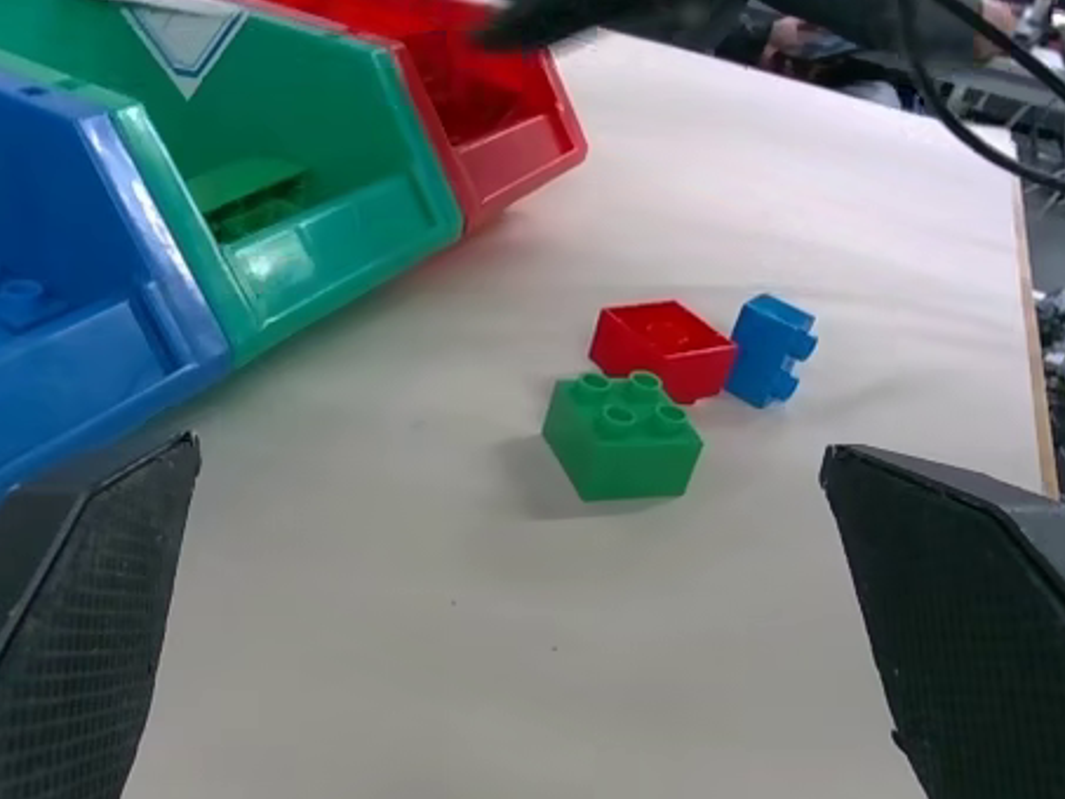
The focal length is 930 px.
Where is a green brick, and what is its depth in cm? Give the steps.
Location: (621, 440)
Opposite edges: (546, 439), (696, 432)
Span in pixels = sqrt((696 - 546)^2 + (439 - 432)^2) = 150 px
Actual span ≈ 4.2 cm
Depth = focal length * actual span / span in pixels = 930 * 4.2 / 150 = 26.0 cm
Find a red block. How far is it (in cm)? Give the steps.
Location: (659, 337)
Opposite edges: (597, 321), (727, 371)
Span in pixels = sqrt((727 - 597)^2 + (371 - 321)^2) = 139 px
Actual span ≈ 4.4 cm
Depth = focal length * actual span / span in pixels = 930 * 4.4 / 139 = 29.4 cm
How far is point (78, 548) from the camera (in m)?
0.07
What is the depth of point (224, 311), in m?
0.22
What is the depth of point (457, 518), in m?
0.24
